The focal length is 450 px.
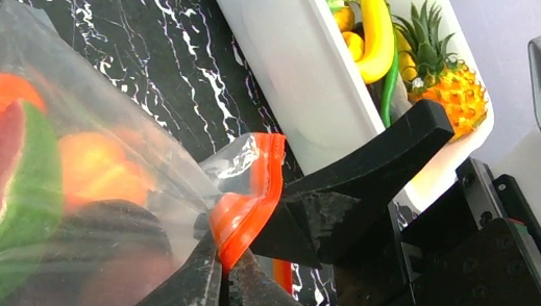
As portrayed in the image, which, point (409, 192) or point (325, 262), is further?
point (409, 192)

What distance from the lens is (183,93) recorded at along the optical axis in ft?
1.598

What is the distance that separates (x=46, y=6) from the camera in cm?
39.8

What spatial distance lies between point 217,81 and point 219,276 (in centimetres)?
44.2

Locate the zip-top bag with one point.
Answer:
[47, 62]

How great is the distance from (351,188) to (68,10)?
0.346m

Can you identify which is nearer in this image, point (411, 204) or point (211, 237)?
point (211, 237)

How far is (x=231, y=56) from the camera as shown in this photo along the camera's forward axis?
1.812ft

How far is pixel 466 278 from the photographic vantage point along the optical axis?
0.521 feet

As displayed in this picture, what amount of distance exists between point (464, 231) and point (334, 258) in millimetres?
66

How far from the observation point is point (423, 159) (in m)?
0.190

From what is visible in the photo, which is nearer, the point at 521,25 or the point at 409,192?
the point at 409,192

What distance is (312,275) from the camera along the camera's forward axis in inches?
21.97

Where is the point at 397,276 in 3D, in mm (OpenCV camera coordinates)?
(52, 51, 188)

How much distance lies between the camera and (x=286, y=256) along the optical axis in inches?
8.81

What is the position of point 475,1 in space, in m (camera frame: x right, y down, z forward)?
(0.321, -0.237, 0.749)

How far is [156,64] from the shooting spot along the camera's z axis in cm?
47.1

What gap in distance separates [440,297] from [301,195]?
6.8 cm
